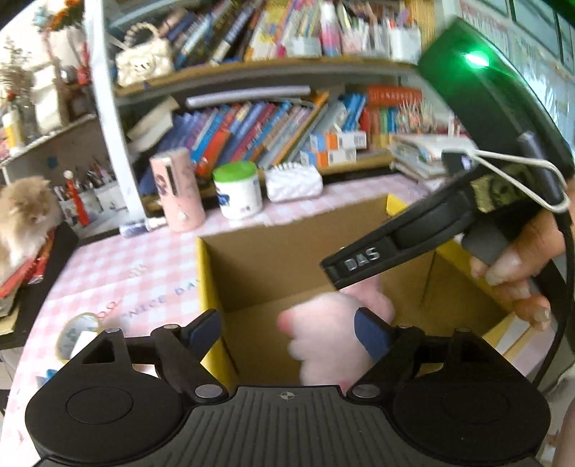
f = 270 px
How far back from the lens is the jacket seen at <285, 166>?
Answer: Jacket not found.
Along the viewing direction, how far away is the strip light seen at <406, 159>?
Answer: Strip light not visible.
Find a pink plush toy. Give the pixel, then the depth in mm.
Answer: <331, 334>, 214mm
